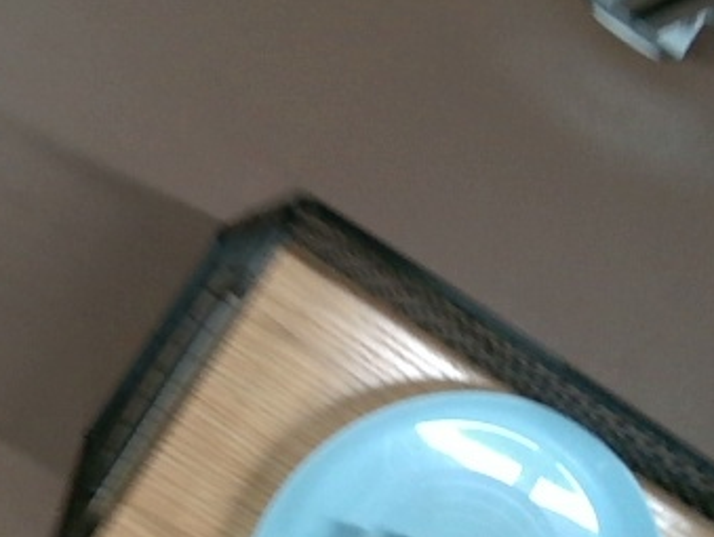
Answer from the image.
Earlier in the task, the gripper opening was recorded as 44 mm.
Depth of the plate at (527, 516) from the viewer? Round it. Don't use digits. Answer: thirty-six centimetres
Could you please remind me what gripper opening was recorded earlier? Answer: 44 mm
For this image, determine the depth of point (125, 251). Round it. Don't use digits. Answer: forty-eight centimetres
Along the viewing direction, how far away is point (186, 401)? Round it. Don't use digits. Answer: thirty-three centimetres
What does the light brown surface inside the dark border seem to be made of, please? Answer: Wood or a wood-like material
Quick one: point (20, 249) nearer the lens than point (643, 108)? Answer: yes
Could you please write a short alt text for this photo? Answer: A blurry, tilted view of a shiny light blue plate on a wood-look surface with a dark raised border.
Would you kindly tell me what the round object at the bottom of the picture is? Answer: It appears to be a light blue plate or shallow dish.
